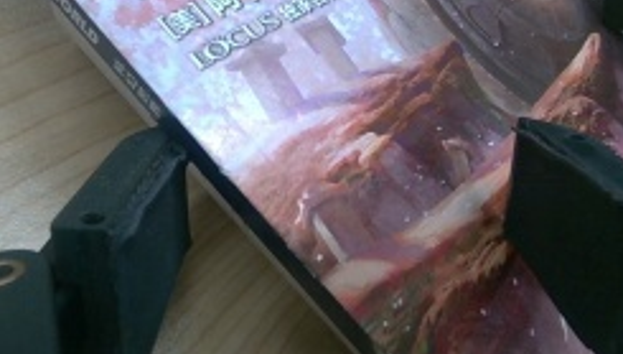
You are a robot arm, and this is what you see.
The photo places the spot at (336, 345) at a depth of 5.1 in.
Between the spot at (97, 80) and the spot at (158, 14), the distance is 1.8 in.
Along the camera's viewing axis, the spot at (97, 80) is 5.2 in out.
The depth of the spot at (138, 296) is 2.8 in.
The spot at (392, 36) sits 4.7 in from the camera.
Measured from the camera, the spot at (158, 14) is 3.7 in away.
